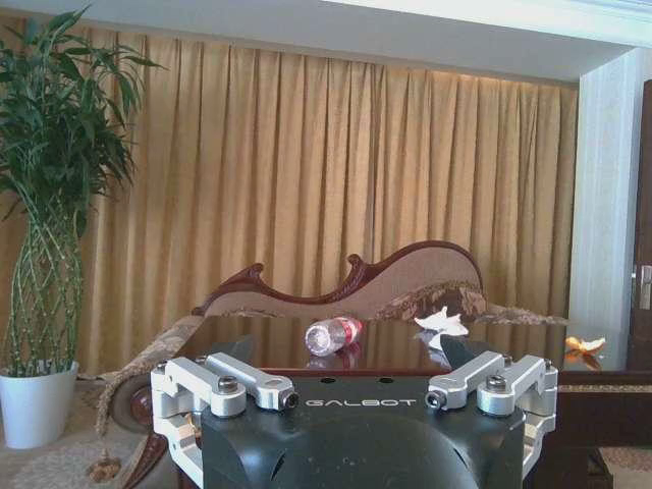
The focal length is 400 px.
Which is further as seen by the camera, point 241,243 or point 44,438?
point 241,243

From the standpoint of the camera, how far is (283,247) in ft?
9.312

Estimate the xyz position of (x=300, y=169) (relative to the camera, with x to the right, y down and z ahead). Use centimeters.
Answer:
(-20.2, -56.9, 285.6)

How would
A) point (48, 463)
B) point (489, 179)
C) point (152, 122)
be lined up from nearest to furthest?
point (48, 463) → point (152, 122) → point (489, 179)

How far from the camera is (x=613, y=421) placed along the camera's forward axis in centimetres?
78.7

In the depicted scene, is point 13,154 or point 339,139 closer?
point 13,154

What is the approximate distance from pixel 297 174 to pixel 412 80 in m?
1.134

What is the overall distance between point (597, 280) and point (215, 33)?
287.9cm

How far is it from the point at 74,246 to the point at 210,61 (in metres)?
1.544

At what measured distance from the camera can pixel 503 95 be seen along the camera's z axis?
3.129 m

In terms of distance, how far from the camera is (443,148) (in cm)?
303.6

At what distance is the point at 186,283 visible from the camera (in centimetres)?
276.4

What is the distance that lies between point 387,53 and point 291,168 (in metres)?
1.000

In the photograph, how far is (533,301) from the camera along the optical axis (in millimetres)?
3180

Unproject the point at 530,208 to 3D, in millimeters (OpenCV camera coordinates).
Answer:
(1607, -329, 3178)

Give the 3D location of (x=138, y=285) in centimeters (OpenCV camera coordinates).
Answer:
(-128.6, 24.5, 269.3)

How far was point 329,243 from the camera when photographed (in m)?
2.868

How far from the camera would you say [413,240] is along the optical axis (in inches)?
116.83

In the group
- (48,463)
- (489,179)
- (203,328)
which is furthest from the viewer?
(489,179)

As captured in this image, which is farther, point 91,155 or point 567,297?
point 567,297

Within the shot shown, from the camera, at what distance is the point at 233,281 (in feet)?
7.370

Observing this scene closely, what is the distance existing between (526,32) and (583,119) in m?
0.838

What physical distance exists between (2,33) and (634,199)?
3.980 meters
